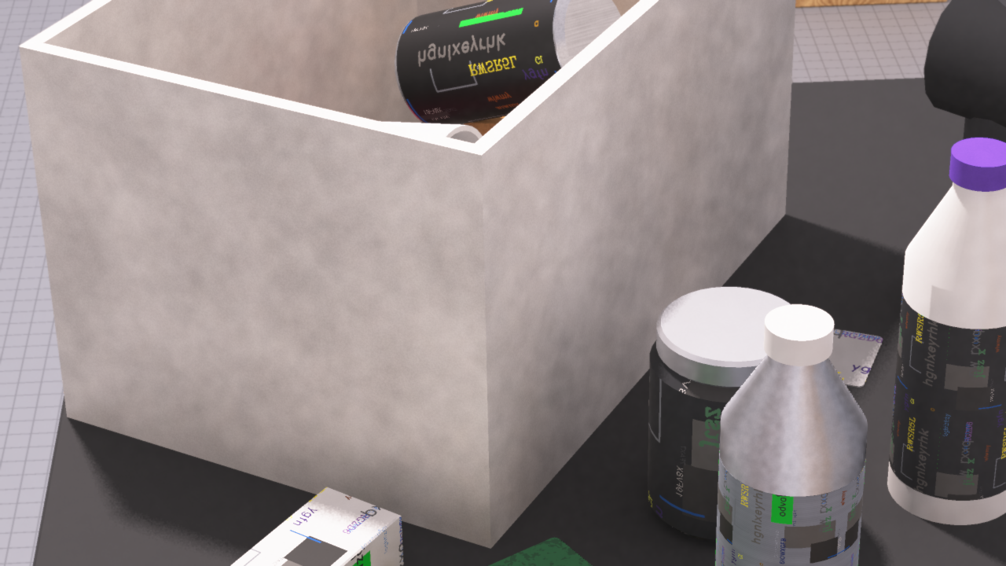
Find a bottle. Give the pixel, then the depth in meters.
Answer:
(955, 350), 1.171 meters

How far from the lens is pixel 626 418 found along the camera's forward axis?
130.9 cm

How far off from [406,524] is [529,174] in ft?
0.655

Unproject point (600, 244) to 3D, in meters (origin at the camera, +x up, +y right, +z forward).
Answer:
(0.020, 0.049, 1.246)

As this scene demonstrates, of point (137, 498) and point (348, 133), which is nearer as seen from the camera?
point (348, 133)

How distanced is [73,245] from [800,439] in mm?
409

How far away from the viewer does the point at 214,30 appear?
134.6 cm

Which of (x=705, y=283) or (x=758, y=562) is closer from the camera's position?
(x=758, y=562)

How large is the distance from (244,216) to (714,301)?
0.767 ft

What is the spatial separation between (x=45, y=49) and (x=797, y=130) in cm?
57.3

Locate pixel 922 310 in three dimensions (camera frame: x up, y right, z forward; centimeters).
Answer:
(-1.3, 20.1, 117.3)

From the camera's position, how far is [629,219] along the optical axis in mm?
1274

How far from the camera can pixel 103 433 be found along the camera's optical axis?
130.5cm

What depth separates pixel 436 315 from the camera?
115.7 centimetres

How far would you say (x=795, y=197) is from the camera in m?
1.516

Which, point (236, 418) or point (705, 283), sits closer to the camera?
point (236, 418)

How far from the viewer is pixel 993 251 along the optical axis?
3.780 feet

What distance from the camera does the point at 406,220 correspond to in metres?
1.138
